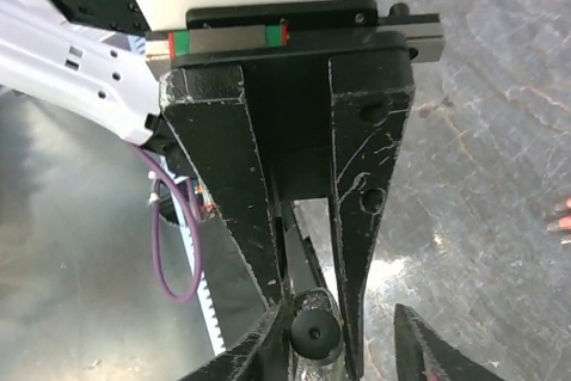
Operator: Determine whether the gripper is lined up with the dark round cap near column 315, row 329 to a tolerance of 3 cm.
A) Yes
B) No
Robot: A
